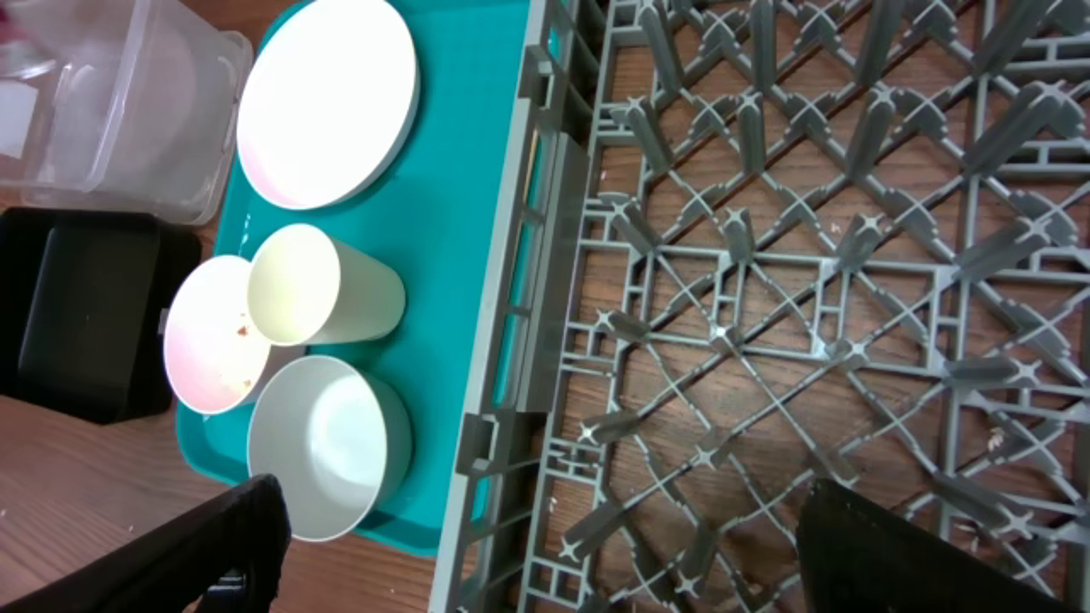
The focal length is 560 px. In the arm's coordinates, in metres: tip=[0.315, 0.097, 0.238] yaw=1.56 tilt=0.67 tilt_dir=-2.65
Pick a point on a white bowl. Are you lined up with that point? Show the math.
White bowl: at (331, 433)
Going straight down, the gripper lands at: (693, 423)
Error right in the picture ~ -0.264 m
Error up in the picture ~ -0.015 m
Picture right, in the arm's axes = (cos(yaw), sin(yaw)) = (cos(1.56), sin(1.56)) = (0.011, 1.000)
Picture up, in the arm's axes = (-sin(yaw), cos(yaw)) = (-1.000, 0.011)
Move = error right * picture right + error up * picture up = -0.264 * (0.011, 1.000) + (-0.015) * (-1.000, 0.011) = (0.012, -0.264) m
New position = tip + move = (0.315, 0.097) + (0.012, -0.264) = (0.327, -0.167) m
Distance to move = sqrt(0.012**2 + (-0.264)**2) = 0.264 m
Lined up (within 0.02 m)? 0.264 >= 0.02, so no
